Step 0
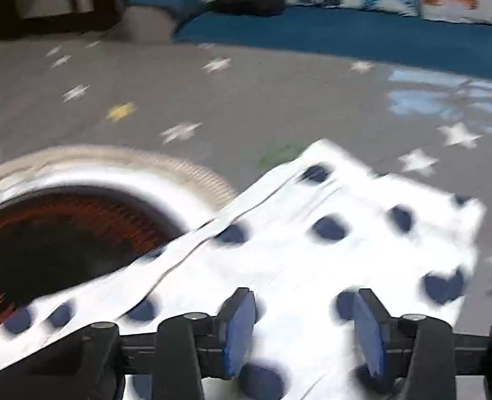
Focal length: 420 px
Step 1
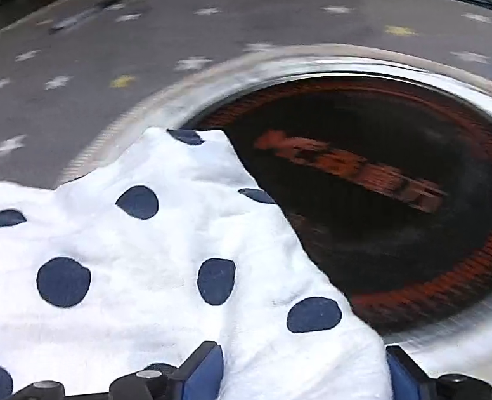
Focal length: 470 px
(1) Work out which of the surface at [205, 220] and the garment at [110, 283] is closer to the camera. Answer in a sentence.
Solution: Comparing the surface at [205, 220] with the garment at [110, 283], the nearer to the camera is the garment at [110, 283].
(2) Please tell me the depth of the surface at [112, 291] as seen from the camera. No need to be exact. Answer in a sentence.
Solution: The surface at [112, 291] is at a depth of 15 cm.
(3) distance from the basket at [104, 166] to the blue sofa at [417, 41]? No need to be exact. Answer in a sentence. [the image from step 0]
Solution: From the basket at [104, 166] to the blue sofa at [417, 41] it is 115 cm.
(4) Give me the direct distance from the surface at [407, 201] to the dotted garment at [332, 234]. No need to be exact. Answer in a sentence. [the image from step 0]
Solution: Going straight from the surface at [407, 201] to the dotted garment at [332, 234] covers 5 cm.
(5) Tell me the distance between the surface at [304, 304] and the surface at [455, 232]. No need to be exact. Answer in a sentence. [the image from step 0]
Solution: Taking depth into account, the surface at [304, 304] and the surface at [455, 232] are 9 cm apart.
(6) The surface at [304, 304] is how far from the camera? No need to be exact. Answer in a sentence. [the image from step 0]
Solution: Along the camera's viewing axis, the surface at [304, 304] is 19 cm out.
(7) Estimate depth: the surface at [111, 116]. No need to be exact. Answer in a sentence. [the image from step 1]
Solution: The distance between the lens and the surface at [111, 116] is 33 cm.
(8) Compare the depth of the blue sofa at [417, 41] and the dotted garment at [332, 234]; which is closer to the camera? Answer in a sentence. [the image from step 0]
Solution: For the blue sofa at [417, 41] versus the dotted garment at [332, 234], closer to the camera is the dotted garment.
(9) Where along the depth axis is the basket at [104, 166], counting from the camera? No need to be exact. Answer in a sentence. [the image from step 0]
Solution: From where the picture was taken, the basket at [104, 166] is about 30 cm away.
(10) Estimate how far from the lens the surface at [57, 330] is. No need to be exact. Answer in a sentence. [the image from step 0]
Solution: From the lens, the surface at [57, 330] is about 20 cm away.
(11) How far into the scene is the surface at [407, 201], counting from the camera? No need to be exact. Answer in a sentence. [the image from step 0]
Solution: The camera sees the surface at [407, 201] at a depth of 22 cm.
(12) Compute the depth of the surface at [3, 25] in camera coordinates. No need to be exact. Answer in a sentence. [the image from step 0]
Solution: The camera sees the surface at [3, 25] at a depth of 279 cm.
